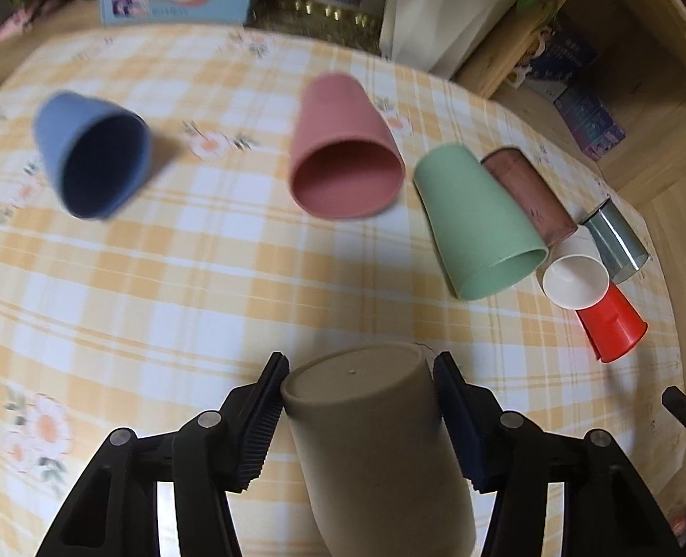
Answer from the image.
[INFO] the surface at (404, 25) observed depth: 31.7 cm
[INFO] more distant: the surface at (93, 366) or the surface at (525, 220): The surface at (525, 220)
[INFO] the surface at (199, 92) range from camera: 23.5 cm
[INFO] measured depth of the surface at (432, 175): 21.9 cm
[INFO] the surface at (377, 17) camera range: 46.5 cm
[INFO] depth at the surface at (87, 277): 15.2 cm
